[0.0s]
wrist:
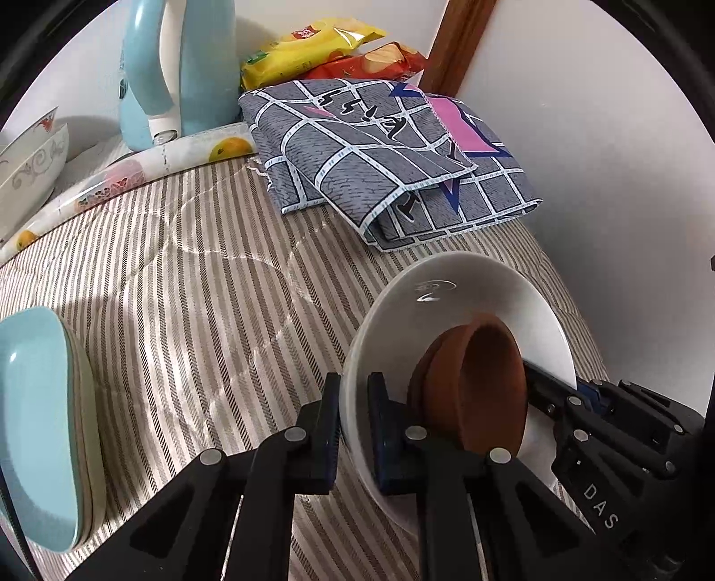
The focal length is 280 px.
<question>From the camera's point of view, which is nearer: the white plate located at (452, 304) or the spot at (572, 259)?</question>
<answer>white plate located at (452, 304)</answer>
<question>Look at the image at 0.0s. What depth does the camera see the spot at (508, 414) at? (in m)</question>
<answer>0.109</answer>
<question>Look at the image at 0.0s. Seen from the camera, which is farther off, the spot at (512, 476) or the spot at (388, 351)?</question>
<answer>spot at (388, 351)</answer>
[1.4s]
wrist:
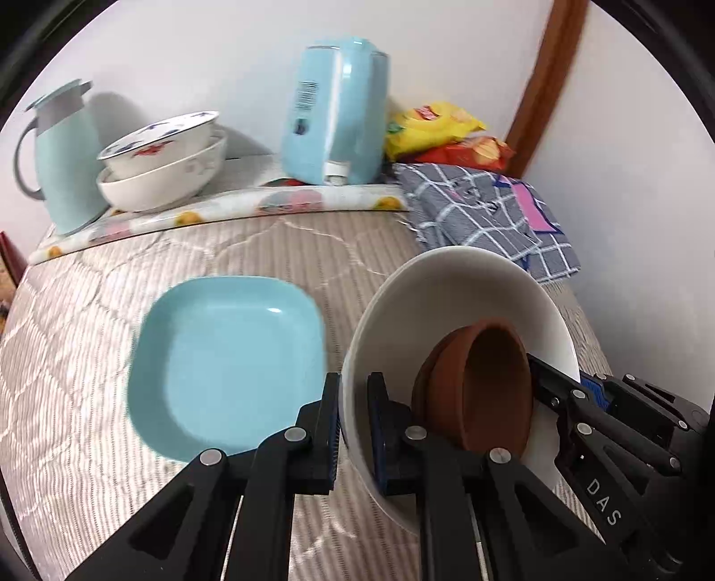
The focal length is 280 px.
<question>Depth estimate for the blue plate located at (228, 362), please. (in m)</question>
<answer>0.190</answer>
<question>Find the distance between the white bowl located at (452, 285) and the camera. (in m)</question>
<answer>0.124</answer>
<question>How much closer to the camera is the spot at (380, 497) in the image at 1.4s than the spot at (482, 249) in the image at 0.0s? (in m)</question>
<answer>0.151</answer>
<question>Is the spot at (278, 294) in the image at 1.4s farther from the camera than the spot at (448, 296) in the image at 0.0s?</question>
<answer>yes</answer>
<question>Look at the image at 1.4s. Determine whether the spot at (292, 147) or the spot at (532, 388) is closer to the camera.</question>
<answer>spot at (532, 388)</answer>
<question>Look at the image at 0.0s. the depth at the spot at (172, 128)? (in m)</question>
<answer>0.168</answer>
